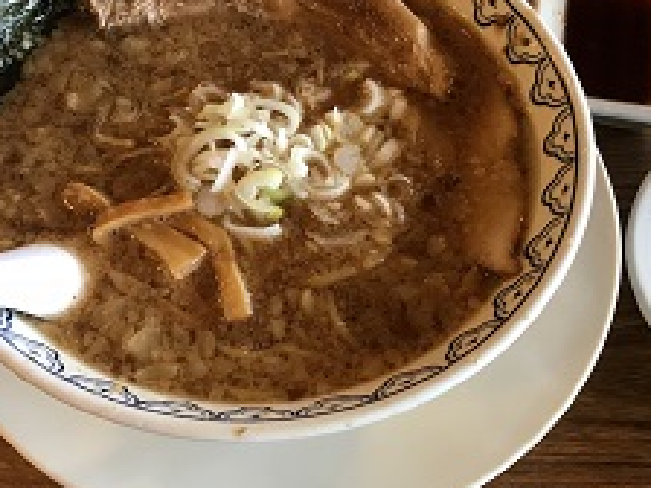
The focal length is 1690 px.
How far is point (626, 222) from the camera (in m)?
0.571
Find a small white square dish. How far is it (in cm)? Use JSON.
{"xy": [629, 24], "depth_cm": 63.9}
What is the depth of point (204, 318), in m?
0.524
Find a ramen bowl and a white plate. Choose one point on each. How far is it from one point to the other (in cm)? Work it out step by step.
Ramen bowl: pixel (411, 379), depth ≈ 49.0 cm
White plate: pixel (324, 463), depth ≈ 51.3 cm
Offset in the image plane ≈ 3.9 cm
Depth offset = 51.3 - 49.0 = 2.3 cm
Total distance = sqrt(offset in the image plane^2 + depth offset^2) = sqrt(3.9^2 + 2.3^2) = 4.5 cm
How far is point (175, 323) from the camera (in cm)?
52.1
